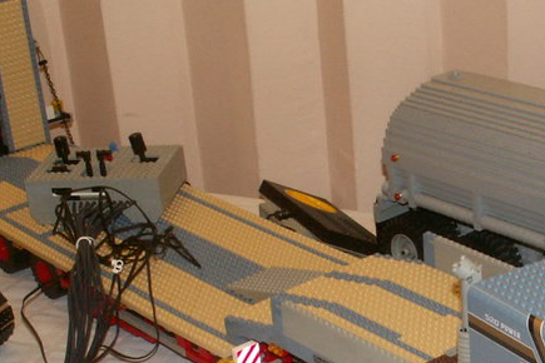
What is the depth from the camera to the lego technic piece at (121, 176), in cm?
163.8
